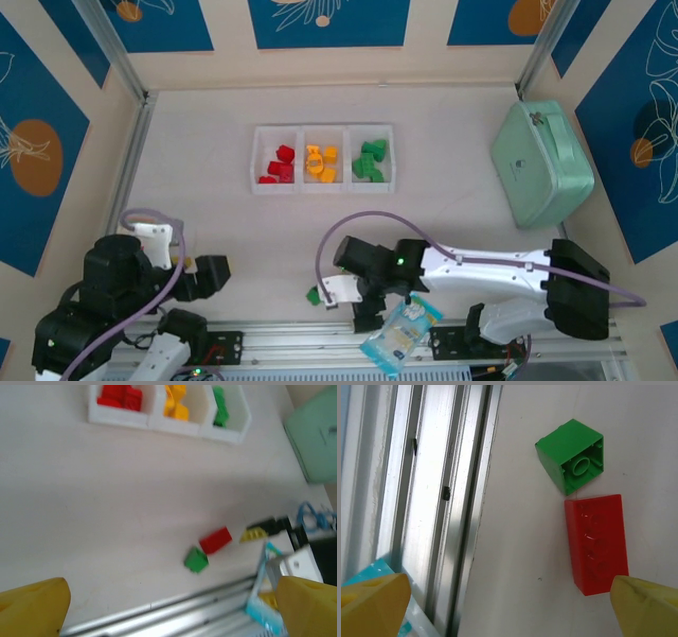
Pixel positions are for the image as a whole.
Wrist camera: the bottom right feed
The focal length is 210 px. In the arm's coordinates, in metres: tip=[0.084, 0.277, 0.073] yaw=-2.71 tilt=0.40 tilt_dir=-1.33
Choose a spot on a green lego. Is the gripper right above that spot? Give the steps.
Green lego: at (570, 454)
Spot straight below the gripper: (504, 549)
Gap right in the picture: about 0.037 m
Gap up in the picture: about 0.066 m
Picture right, in the arm's axes = (cos(yaw), sin(yaw)) = (cos(-2.71), sin(-2.71)) = (-0.908, -0.418)
Picture up, in the arm's axes = (-sin(yaw), cos(yaw)) = (0.418, -0.908)
Move = gap right * picture right + gap up * picture up = 0.037 * (-0.908, -0.418) + 0.066 * (0.418, -0.908) = (-0.006, -0.075) m
Goal = tip + move = (0.084, 0.277) + (-0.006, -0.075) = (0.078, 0.202) m
Distance to move = sqrt((-0.006)^2 + (-0.075)^2) = 0.075 m
Lined up (within 0.02 m)? 0.075 >= 0.02, so no
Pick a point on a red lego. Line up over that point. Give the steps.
Red lego: at (596, 543)
Spot straight below the gripper: (504, 549)
Gap right in the picture: about 0.059 m
Gap up in the picture: about 0.010 m
Picture right, in the arm's axes = (cos(yaw), sin(yaw)) = (cos(-2.71), sin(-2.71)) = (-0.908, -0.418)
Picture up, in the arm's axes = (-sin(yaw), cos(yaw)) = (0.418, -0.908)
Move = gap right * picture right + gap up * picture up = 0.059 * (-0.908, -0.418) + 0.010 * (0.418, -0.908) = (-0.049, -0.034) m
Goal = tip + move = (0.084, 0.277) + (-0.049, -0.034) = (0.035, 0.243) m
Distance to move = sqrt((-0.049)^2 + (-0.034)^2) = 0.060 m
Lined up to begin with (within 0.02 m)? 0.060 >= 0.02, so no
